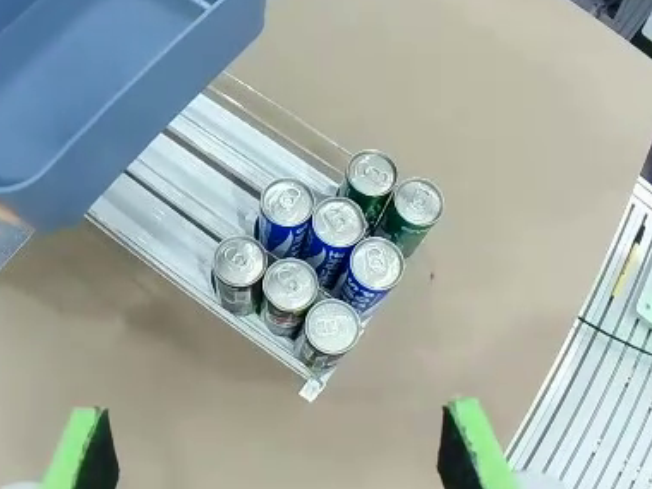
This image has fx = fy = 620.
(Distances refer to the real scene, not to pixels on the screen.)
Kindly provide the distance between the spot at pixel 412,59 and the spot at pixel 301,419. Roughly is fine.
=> 51 cm.
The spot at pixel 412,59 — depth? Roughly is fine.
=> 84 cm.
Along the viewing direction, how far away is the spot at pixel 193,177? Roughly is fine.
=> 72 cm.
